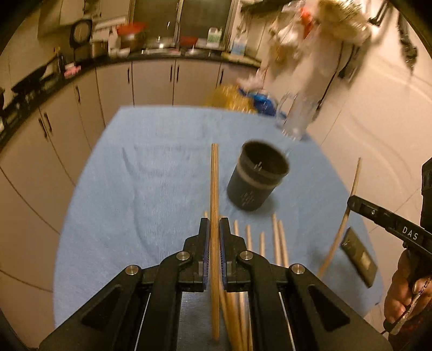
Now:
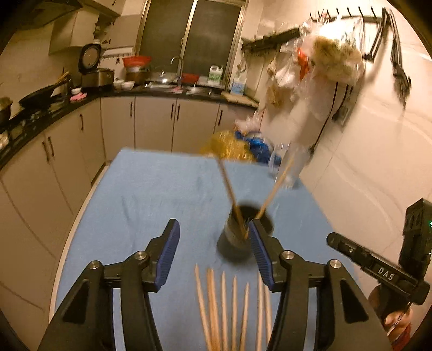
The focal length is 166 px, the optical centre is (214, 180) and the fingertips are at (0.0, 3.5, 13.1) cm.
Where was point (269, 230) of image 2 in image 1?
[284, 172]
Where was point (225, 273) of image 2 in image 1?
[237, 222]
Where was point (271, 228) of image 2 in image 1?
[286, 169]
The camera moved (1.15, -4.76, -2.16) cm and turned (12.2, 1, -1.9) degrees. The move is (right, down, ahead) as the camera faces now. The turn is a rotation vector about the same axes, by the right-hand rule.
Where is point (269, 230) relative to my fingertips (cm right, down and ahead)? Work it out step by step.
Match in image 1: (284, 172)
Lens distortion: too large to triangulate
Estimated depth ≈ 25.9 cm
Right of the camera ≈ 9.2 cm
Down from the camera ≈ 8.4 cm
From the fingertips = (right, down, depth) − fingertips = (9.2, 8.4, 25.9) − (0.0, 3.5, 13.1) = (9.2, 4.9, 12.8) cm
If I closed now, would that point be between the fingertips? no
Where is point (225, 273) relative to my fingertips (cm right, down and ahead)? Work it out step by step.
Match in image 1: (237, 222)
Lens distortion: too large to triangulate
Estimated depth ≈ 27.6 cm
Right of the camera ≈ 1.9 cm
Down from the camera ≈ 17.6 cm
From the fingertips = (right, down, depth) − fingertips = (1.9, 17.6, 27.6) − (0.0, 3.5, 13.1) = (1.9, 14.1, 14.5) cm
If I closed now, would that point be between the fingertips? no
